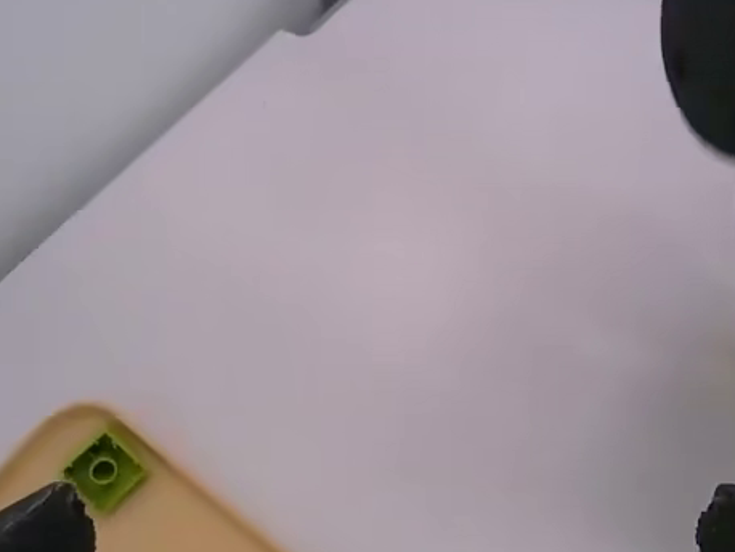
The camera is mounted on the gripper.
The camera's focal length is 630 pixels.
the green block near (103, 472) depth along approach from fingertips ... 19 centimetres
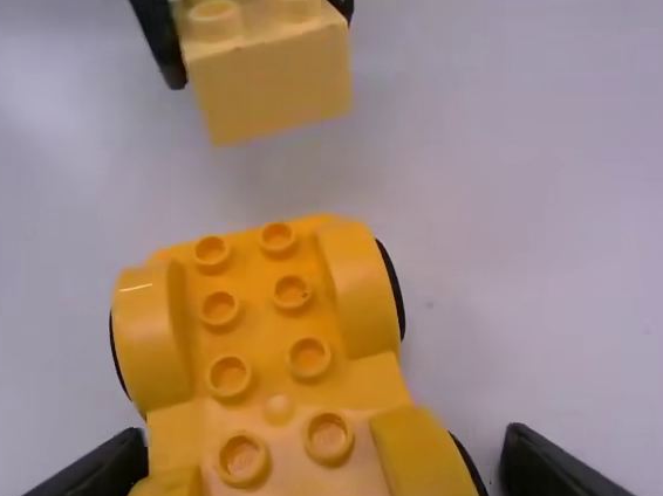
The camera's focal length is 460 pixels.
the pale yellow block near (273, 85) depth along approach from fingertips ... 3 centimetres
